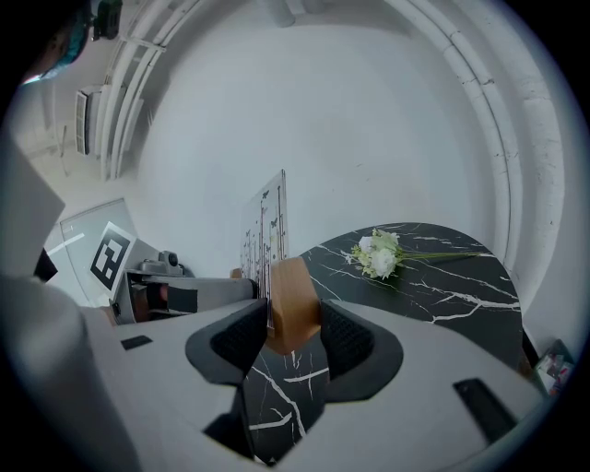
What distance separates the spot at pixel <294, 290> from the camera?
[a] 6.9cm [b] 10.1cm
=> [b] 10.1cm
What is the distance between the camera and the spot at pixel <224, 270>?
[a] 206.2cm [b] 69.5cm [c] 119.7cm [d] 40.4cm
=> [c] 119.7cm
Compared with the spot at pixel <324, 276>, is the spot at pixel <332, 208> closer to the camera?
[a] Yes [b] No
=> [b] No
What depth would a depth sensor at the camera report for the spot at pixel <199, 235>?
[a] 114.8cm [b] 31.8cm [c] 16.8cm [d] 60.4cm
=> [a] 114.8cm
How far does the camera sit from the spot at pixel <220, 291>?
[a] 6.1cm [b] 3.8cm [c] 9.8cm
=> [c] 9.8cm
